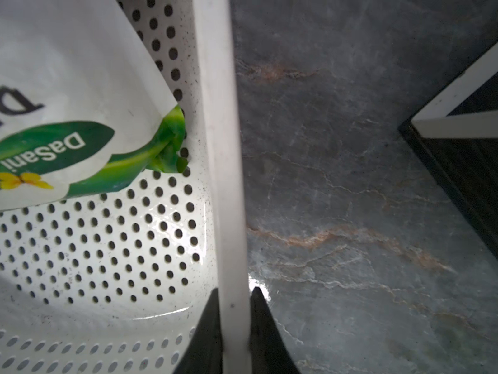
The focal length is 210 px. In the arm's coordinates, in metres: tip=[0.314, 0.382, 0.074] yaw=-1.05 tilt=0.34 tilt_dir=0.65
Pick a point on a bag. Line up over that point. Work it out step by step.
Bag: pixel (57, 112)
Going straight down, the gripper lands at: (235, 301)
Error right in the image ≈ -0.064 m
Error up in the image ≈ 0.075 m
Image right, in the arm's axes = (cos(yaw), sin(yaw)) = (cos(-1.05), sin(-1.05)) = (0.498, -0.867)
Image up, in the arm's axes = (-sin(yaw), cos(yaw)) = (0.867, 0.498)
Move = error right * image right + error up * image up = -0.064 * (0.498, -0.867) + 0.075 * (0.867, 0.498) = (0.033, 0.093) m
New position = tip + move = (0.314, 0.382) + (0.033, 0.093) = (0.347, 0.475) m
Distance to move = sqrt(0.033^2 + 0.093^2) = 0.099 m
Lined up before the move (within 0.02 m)? 0.099 >= 0.02, so no
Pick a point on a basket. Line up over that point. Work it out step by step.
Basket: pixel (73, 286)
Going straight down, the gripper lands at: (235, 301)
Error right in the image ≈ -0.135 m
Error up in the image ≈ -0.039 m, ignoring height (the point only appears above the landing spot because of the viewpoint)
Image right, in the arm's axes = (cos(yaw), sin(yaw)) = (cos(-1.05), sin(-1.05)) = (0.498, -0.867)
Image up, in the arm's axes = (-sin(yaw), cos(yaw)) = (0.867, 0.498)
Move = error right * image right + error up * image up = -0.135 * (0.498, -0.867) + (-0.039) * (0.867, 0.498) = (-0.101, 0.098) m
New position = tip + move = (0.314, 0.382) + (-0.101, 0.098) = (0.213, 0.480) m
Distance to move = sqrt((-0.101)^2 + 0.098^2) = 0.141 m
Lined up before the move (within 0.02 m)? 0.141 >= 0.02, so no
